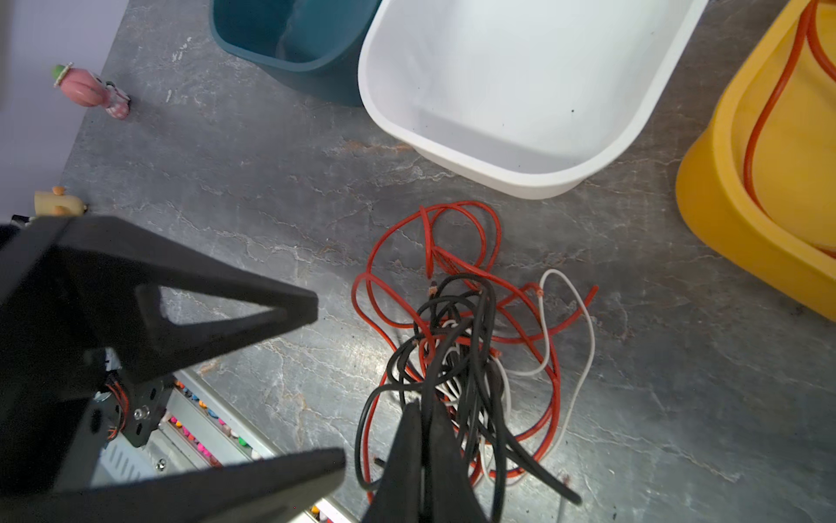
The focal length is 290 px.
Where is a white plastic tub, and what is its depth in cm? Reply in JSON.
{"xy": [518, 89], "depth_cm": 21.4}
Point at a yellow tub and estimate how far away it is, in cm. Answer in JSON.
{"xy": [709, 182], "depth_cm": 12.9}
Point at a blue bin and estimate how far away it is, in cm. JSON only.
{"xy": [300, 39], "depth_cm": 28.8}
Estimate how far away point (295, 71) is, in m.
0.200
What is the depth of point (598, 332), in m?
0.183
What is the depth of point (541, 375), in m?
0.189
